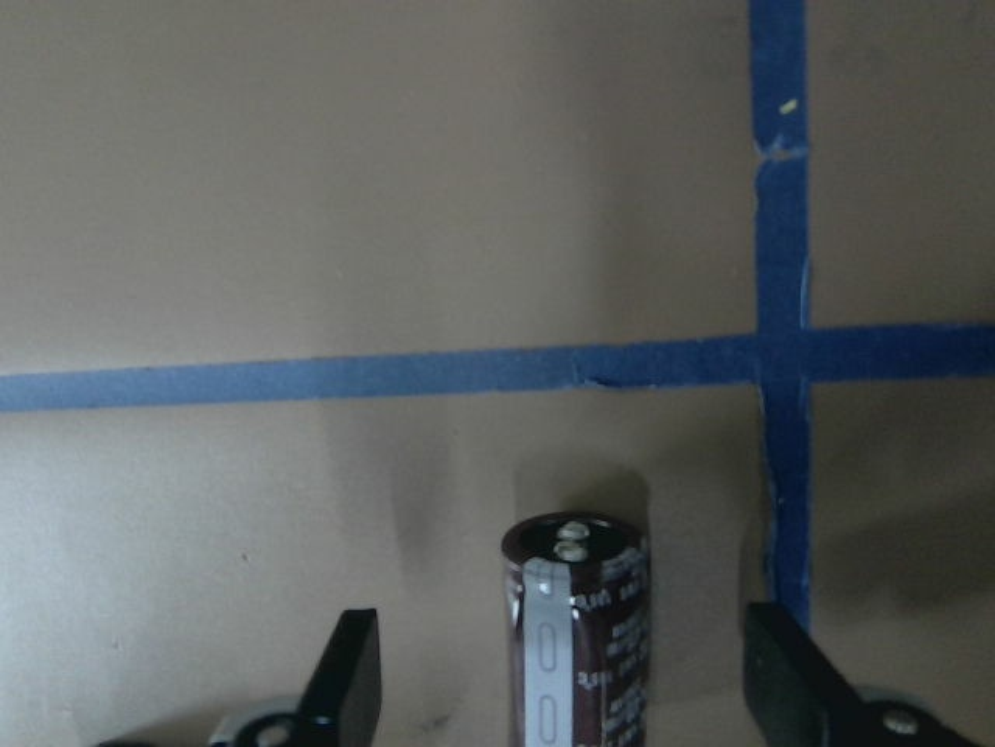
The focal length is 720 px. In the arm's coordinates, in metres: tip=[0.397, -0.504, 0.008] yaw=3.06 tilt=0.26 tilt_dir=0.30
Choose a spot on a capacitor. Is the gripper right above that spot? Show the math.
Capacitor: pixel (576, 567)
Going straight down, the gripper lands at: (557, 634)
Gap right in the image ≈ 0.007 m
Gap up in the image ≈ 0.025 m
Image right, in the arm's axes = (cos(yaw), sin(yaw)) = (cos(3.06), sin(3.06)) = (-0.997, 0.082)
Image up, in the arm's axes = (-sin(yaw), cos(yaw)) = (-0.082, -0.997)
Move = gap right × image right + gap up × image up = 0.007 × (-0.997, 0.082) + 0.025 × (-0.082, -0.997) = (-0.009, -0.024) m
New position = tip + move = (0.397, -0.504) + (-0.009, -0.024) = (0.388, -0.528) m
Length of the move = √((-0.009)² + (-0.024)²) = 0.026 m
Lined up (within 0.02 m)? 0.026 ≥ 0.02, so no
